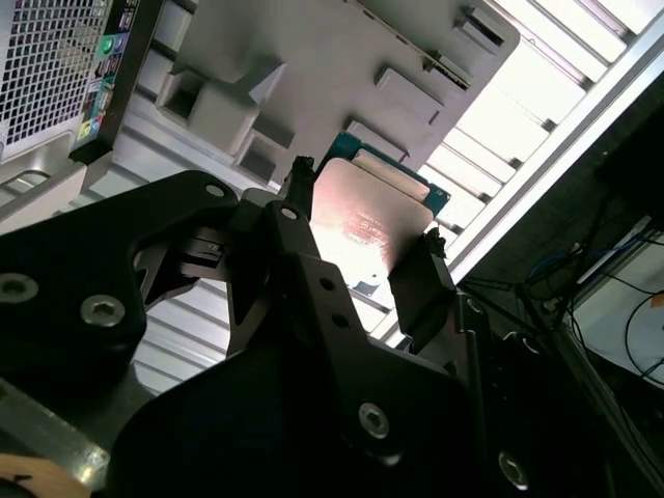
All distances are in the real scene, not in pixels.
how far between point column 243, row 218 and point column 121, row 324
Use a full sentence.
Point column 121, row 324 lies at a distance from point column 243, row 218 of about 49 millimeters.
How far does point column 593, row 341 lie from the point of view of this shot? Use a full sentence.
Point column 593, row 341 sits 1391 millimeters from the camera.
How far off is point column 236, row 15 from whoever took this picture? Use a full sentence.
The range from the camera to point column 236, row 15 is 307 millimeters.
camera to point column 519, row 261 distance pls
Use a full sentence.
The camera sees point column 519, row 261 at a depth of 1391 millimeters.
